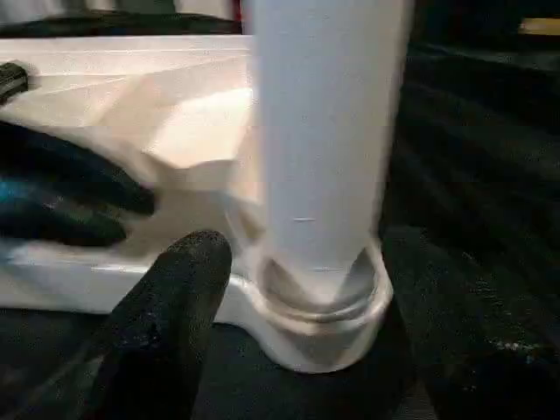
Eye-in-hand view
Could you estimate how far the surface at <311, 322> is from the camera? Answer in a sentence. In this image, the depth of the surface at <311, 322> is roughly 16.7 cm.
